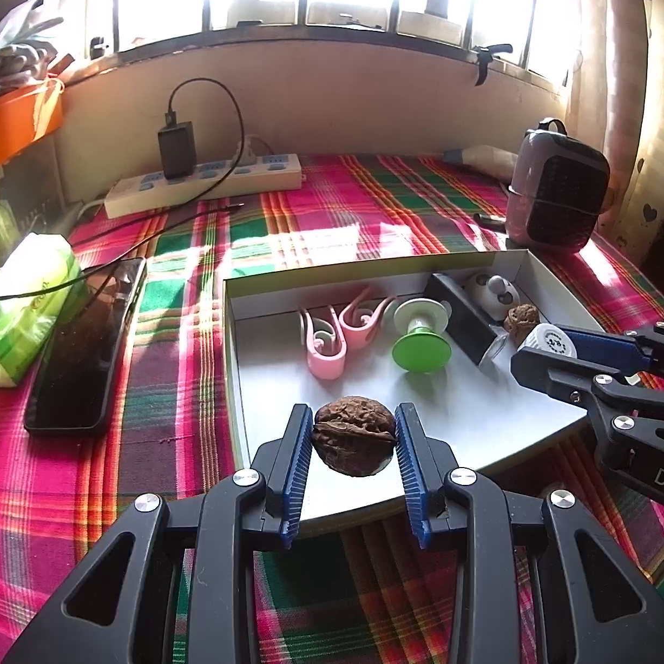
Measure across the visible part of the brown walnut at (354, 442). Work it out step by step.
Real size ≈ 2.9 cm
Opposite edges: (354, 395), (354, 477)
Size in the image = 477 − 395 = 82 px
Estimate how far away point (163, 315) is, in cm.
21.4
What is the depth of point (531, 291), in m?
0.254
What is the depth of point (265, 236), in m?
0.289
